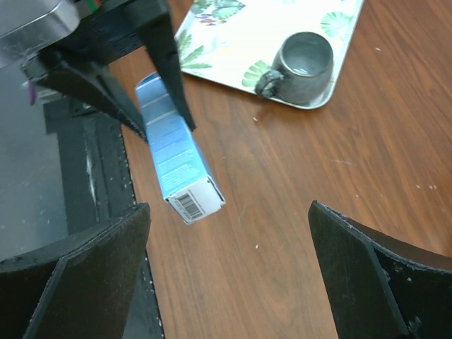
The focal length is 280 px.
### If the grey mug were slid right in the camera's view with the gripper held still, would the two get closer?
no

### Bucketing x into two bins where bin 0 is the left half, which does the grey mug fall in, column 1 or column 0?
column 1

